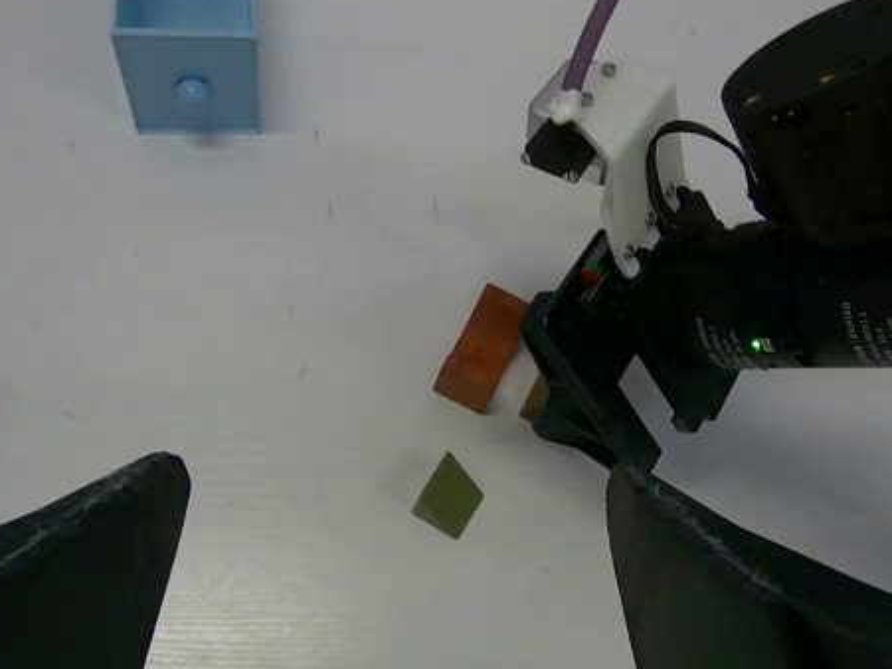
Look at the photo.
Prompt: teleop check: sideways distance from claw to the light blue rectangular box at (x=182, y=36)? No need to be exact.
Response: It comes to 120mm left.

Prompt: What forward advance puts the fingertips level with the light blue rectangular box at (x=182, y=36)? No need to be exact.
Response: That'd be 308mm.

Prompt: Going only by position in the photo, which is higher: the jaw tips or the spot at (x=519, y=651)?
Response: In the photo, the jaw tips appear higher than the spot at (x=519, y=651).

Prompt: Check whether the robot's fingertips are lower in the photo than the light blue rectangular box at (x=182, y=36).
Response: Yes.

